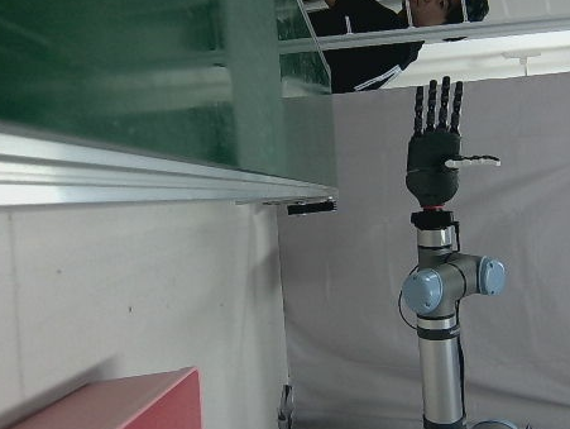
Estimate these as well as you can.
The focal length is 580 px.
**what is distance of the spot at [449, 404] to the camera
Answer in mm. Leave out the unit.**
1140

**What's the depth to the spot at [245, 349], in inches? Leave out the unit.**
48.9

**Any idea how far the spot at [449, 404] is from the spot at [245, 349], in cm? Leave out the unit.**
42.5

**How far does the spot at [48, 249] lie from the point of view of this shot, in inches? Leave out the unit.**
21.6

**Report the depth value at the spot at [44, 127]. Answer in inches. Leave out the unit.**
6.8

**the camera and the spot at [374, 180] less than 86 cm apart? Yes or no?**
No.

